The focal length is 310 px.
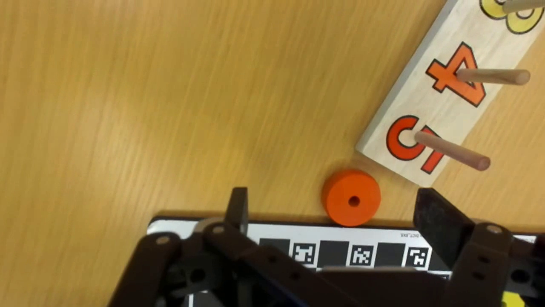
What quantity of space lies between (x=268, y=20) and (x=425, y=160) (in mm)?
123

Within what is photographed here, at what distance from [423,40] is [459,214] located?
10.2 centimetres

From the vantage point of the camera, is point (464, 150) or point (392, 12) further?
point (392, 12)

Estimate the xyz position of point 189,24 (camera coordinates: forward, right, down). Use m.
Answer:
(0.163, -0.044, -0.069)

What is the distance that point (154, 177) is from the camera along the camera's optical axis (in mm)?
186

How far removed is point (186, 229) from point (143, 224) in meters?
0.027

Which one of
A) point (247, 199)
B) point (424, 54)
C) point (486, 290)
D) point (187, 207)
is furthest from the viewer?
point (187, 207)

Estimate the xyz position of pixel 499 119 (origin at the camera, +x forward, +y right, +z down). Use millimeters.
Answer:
(201, 145, -23)

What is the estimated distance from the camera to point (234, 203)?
0.137m

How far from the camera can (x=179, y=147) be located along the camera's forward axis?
0.183 m

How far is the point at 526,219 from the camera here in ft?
0.741

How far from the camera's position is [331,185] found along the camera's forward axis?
192 mm

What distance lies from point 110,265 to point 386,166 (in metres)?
0.184

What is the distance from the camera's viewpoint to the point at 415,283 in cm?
9.1

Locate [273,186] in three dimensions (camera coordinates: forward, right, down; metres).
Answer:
(0.197, 0.000, 0.020)

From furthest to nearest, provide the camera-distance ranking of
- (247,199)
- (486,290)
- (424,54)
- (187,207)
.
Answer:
(187,207) > (424,54) > (247,199) > (486,290)

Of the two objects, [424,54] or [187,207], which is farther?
[187,207]

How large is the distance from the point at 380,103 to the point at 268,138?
0.071 meters

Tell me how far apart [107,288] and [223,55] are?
0.546 ft

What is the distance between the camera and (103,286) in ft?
0.670

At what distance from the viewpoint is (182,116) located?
177mm

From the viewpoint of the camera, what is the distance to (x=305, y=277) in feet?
0.276

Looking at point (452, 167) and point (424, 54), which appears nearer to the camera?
point (424, 54)
